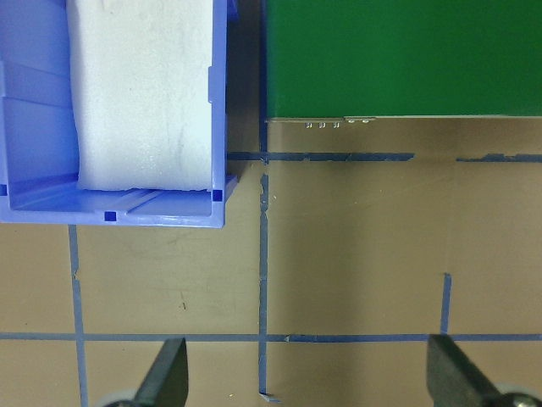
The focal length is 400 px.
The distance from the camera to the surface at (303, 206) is 49.7 cm.
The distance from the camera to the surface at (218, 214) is 35.4 cm.
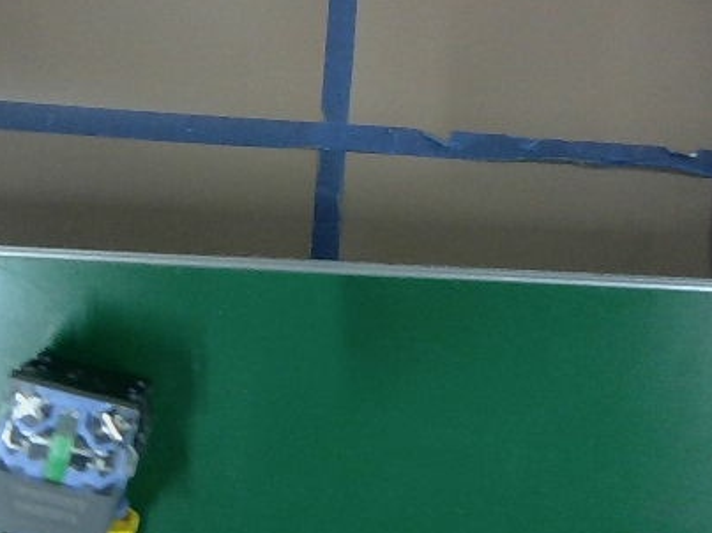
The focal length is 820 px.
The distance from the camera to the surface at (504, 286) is 22.8 cm.
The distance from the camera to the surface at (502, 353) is 23.0 cm.
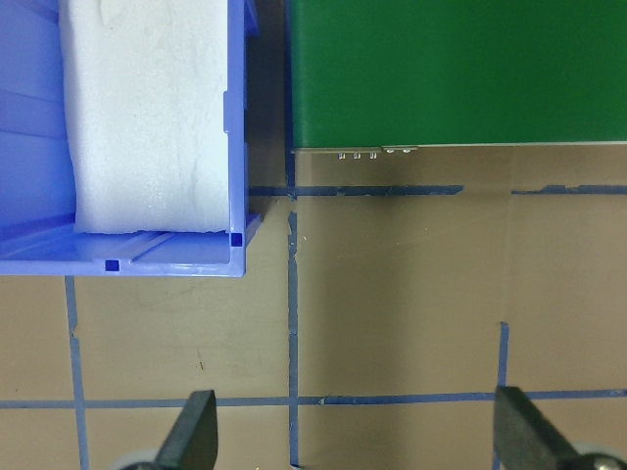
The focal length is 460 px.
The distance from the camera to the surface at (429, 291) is 51.4 cm.
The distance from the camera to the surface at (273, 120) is 46.9 cm.
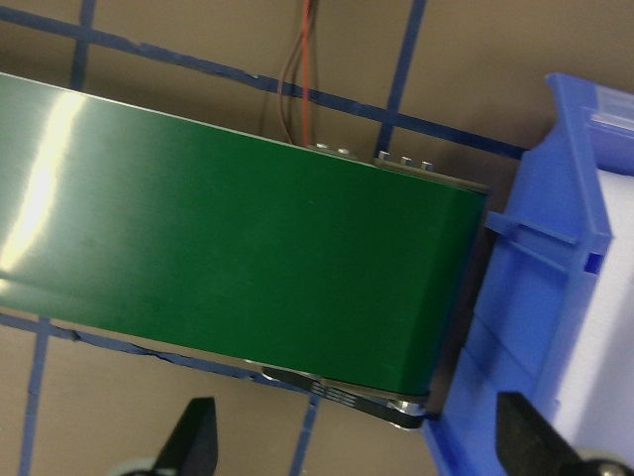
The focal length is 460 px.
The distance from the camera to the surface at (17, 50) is 33.8 cm.
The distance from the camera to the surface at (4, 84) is 27.8 cm.
